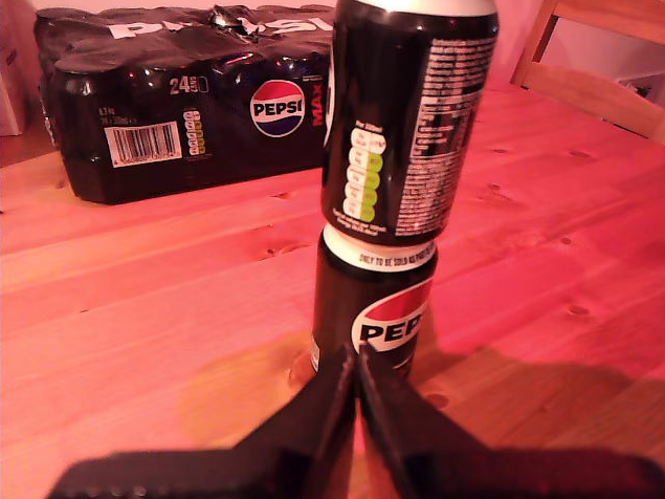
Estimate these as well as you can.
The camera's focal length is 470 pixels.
In this picture, how far from the camera is point 26,155?
=> About 0.514 m.
Estimate the real-world distance between point 90,297 and point 385,205.
=> About 0.254 m, straight-line.
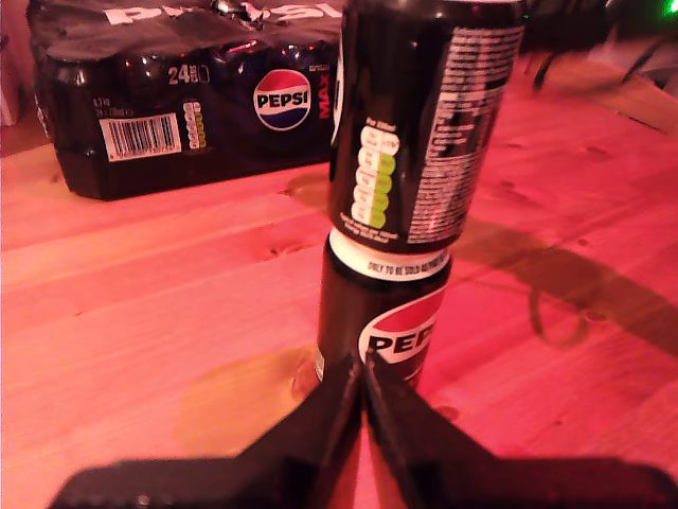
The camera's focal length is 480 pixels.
In this picture, how far from the camera is point 550,73?
=> About 0.918 m.
Estimate the real-world distance between point 549,306 and point 148,228.
=> About 0.330 m, straight-line.
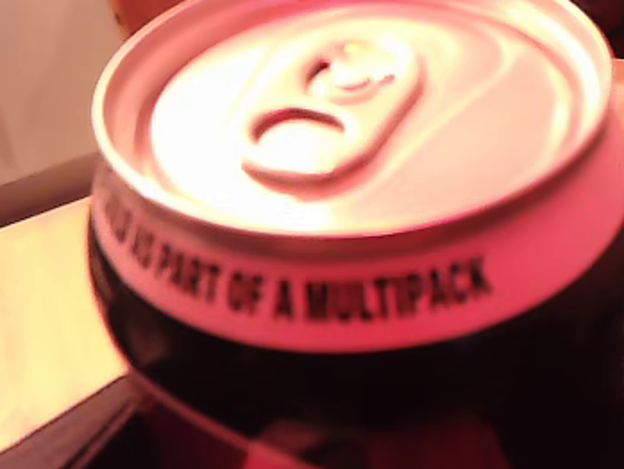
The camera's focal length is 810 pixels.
In this picture, how far from the camera is point 372,460?
=> About 0.080 m.
Estimate the real-world distance between point 70,403 and point 440,27.
=> About 0.488 m, straight-line.
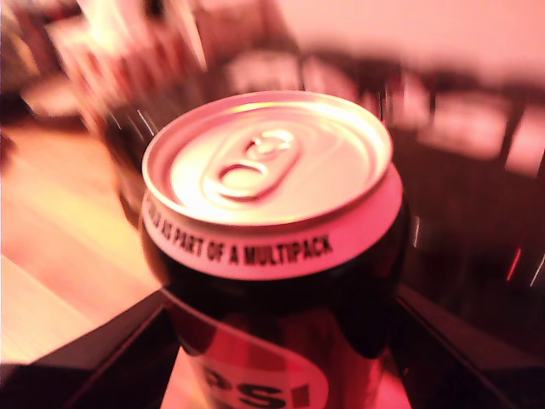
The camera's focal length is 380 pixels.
In this picture, how far from the camera is point 519,62?
=> About 0.342 m.
Estimate the real-world distance between point 36,210 and point 405,326.
=> About 0.419 m, straight-line.
